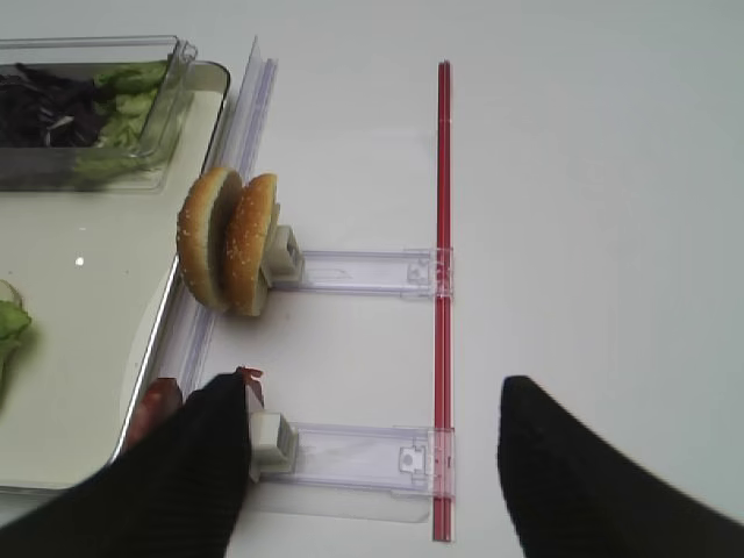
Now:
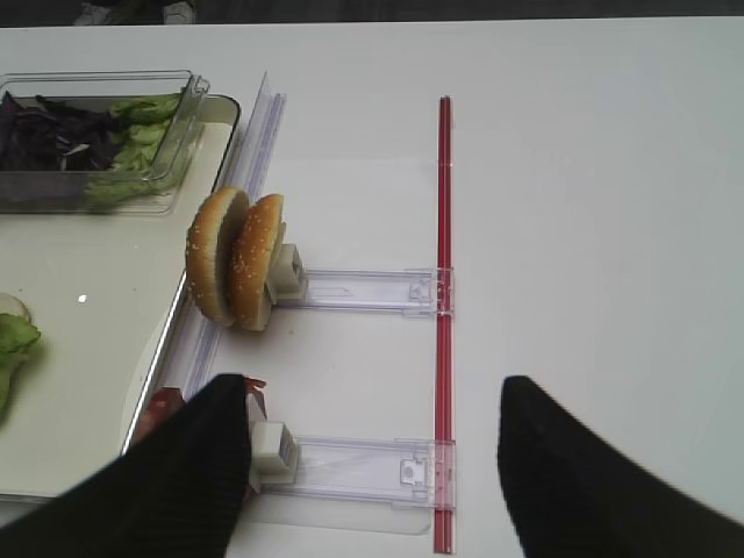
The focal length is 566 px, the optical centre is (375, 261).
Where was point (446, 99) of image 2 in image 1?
[446, 64]
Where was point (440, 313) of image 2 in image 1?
[439, 295]
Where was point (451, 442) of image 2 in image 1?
[450, 429]
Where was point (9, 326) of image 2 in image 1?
[1, 311]
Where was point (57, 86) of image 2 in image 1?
[38, 53]
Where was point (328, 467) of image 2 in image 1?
[327, 455]
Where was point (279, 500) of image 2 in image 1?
[278, 488]
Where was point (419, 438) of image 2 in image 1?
[418, 425]
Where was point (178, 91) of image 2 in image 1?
[165, 58]
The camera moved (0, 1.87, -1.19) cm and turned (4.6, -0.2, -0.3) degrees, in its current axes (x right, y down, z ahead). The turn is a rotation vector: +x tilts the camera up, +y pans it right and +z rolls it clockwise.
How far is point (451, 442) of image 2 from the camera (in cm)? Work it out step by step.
Same point in image 1: (450, 429)
Lens distortion: small
With the camera's turn undone = (450, 429) rotated by (-4.6, 0.2, 0.3) degrees = (453, 480)
Parallax in y = 480 - 442 = 38 px
Pixels from centre = 480 - 261 = 219 px
Depth = (focal length * move down - pixels from centre * move ahead) / parallax = (566 * 1.87 - 219 * (-1.19)) / 38 = (1058.42 - (-260.61)) / 38 = 1319.03 / 38 = 34.7 cm
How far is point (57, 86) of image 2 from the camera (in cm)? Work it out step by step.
Same point in image 1: (38, 53)
Lens distortion: small
With the camera's turn undone = (38, 53) rotated by (-4.6, 0.2, 0.3) degrees = (50, 102)
Parallax in y = 102 - 86 = 16 px
Pixels from centre = 102 - 261 = -159 px
Depth = (focal length * move down - pixels from centre * move ahead) / parallax = (566 * 1.87 - (-159) * (-1.19)) / 16 = (1058.42 - 189.21) / 16 = 869.21 / 16 = 54.3 cm
